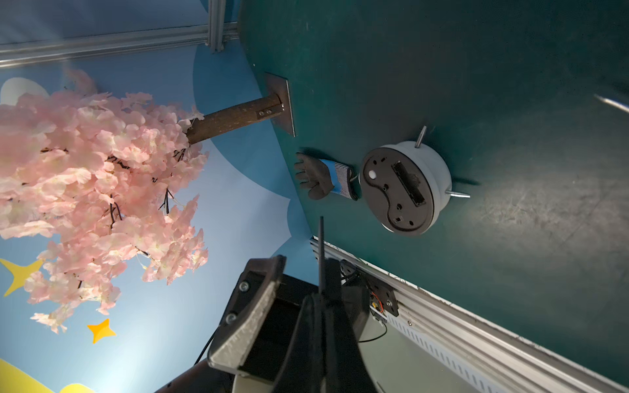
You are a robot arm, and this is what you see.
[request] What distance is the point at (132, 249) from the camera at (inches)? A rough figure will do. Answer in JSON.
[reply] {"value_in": 15}
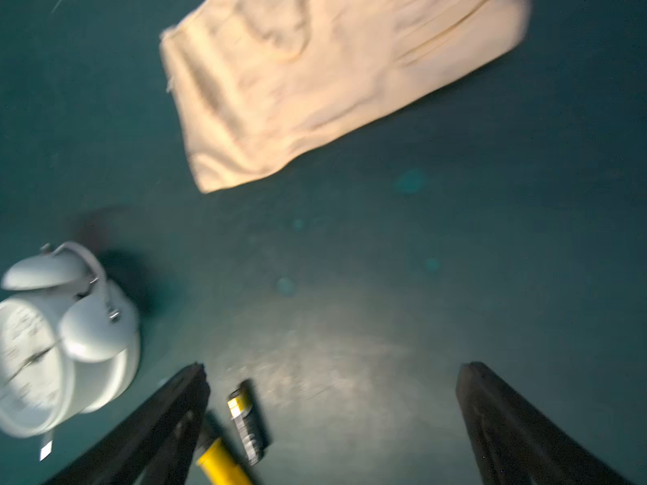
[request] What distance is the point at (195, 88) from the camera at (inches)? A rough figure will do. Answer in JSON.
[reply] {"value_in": 8}
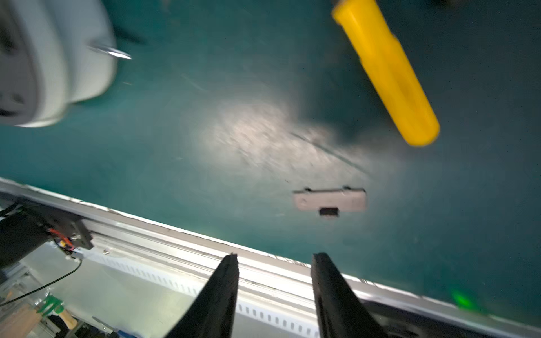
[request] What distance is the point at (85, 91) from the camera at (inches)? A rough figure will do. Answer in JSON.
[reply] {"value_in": 5}
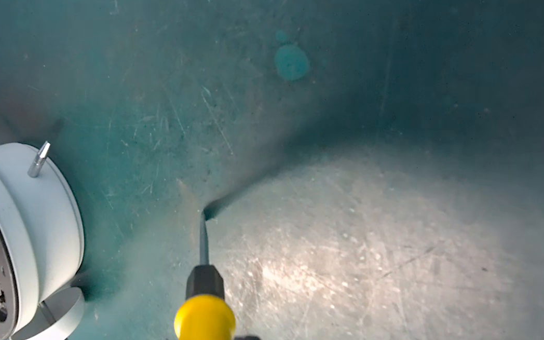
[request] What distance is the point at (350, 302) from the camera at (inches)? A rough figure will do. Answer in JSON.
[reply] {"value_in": 6}
